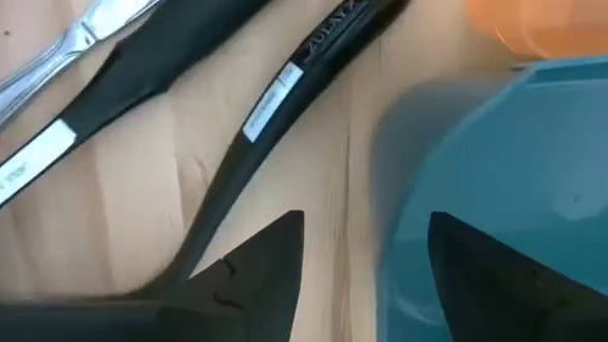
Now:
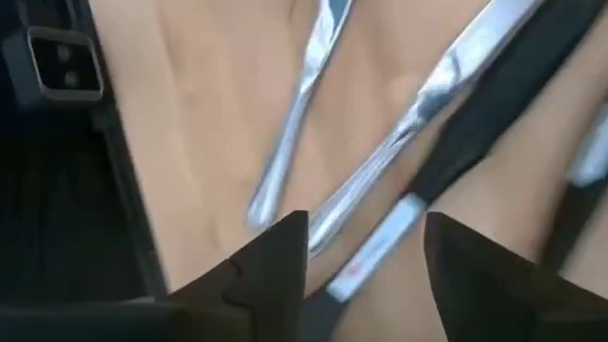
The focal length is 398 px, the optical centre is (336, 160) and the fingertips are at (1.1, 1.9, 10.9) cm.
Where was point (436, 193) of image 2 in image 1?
[109, 117]
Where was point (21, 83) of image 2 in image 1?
out of view
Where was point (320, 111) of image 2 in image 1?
out of view
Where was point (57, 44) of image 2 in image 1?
out of view
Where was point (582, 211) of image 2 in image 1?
[242, 166]
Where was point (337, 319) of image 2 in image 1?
out of view
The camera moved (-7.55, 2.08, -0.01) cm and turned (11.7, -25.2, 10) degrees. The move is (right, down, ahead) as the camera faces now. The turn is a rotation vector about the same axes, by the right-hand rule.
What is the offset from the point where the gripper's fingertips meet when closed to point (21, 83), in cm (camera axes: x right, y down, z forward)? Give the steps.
Match in image 1: out of view, so can't triangulate
Estimated depth: about 25.3 cm
Right of the camera: about -20.3 cm
Down from the camera: about -4.9 cm
From the fingertips = (right, down, depth) - fingertips = (-20.3, -4.9, 25.3) - (1.1, 1.9, 10.9) = (-21.4, -6.8, 14.4) cm
Between the fingers? no
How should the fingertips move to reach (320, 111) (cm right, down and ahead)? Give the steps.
Match in image 1: out of view, so can't triangulate
Estimated depth: about 24.9 cm
Right of the camera = (x - centre x) * depth / focal length = (320 - 336) * 24.9 / 398 = -1.0 cm
Down from the camera = (y - centre y) * depth / focal length = (111 - 160) * 24.9 / 398 = -3.1 cm
From the fingertips = (right, down, depth) - fingertips = (-1.0, -3.1, 24.9) - (1.1, 1.9, 10.9) = (-2.1, -5.0, 14.0) cm
Between the fingers? no
